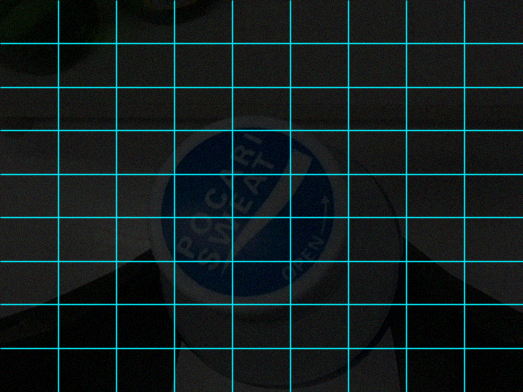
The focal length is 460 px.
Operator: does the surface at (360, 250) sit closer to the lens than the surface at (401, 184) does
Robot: Yes
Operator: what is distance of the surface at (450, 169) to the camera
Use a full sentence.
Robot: The camera is separated from the surface at (450, 169) by 10.5 in.
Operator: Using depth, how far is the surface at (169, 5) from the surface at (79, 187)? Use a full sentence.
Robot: The Euclidean distance from the surface at (169, 5) to the surface at (79, 187) measures 5.2 in.
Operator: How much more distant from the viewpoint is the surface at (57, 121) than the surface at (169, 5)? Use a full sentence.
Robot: Seen from the camera, the surface at (57, 121) lies further off than the surface at (169, 5) by about 3.5 in.
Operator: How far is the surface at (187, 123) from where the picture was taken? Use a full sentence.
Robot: Measured from the camera, the surface at (187, 123) is 11.7 in away.
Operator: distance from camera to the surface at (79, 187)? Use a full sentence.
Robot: In this image, the depth of the surface at (79, 187) is roughly 11.7 in.
